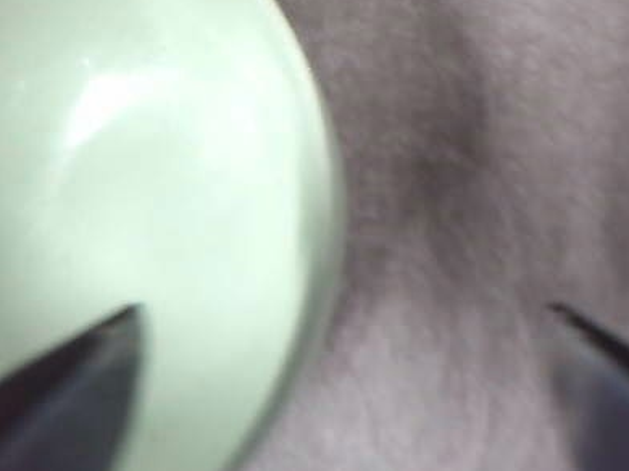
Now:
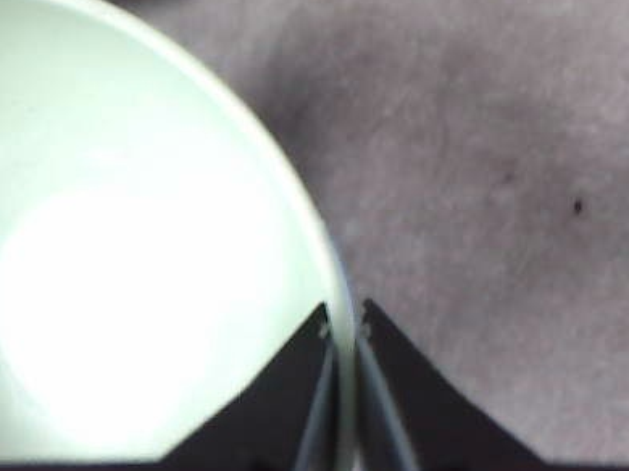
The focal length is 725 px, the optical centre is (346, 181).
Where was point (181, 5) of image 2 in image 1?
out of view
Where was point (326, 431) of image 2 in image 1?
on the gripper
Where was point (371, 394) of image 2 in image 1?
on the gripper
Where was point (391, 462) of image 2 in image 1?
on the gripper
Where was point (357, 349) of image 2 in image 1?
on the gripper
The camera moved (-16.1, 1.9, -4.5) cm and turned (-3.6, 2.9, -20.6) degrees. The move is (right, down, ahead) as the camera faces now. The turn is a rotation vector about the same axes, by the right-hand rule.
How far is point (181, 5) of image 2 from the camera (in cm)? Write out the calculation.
In image 1: out of view, so can't triangulate
Depth by eye ≈ 28.5 cm
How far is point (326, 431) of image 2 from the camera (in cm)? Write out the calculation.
In image 1: it moves with the camera, so can't triangulate
Depth by eye ≈ 10.6 cm
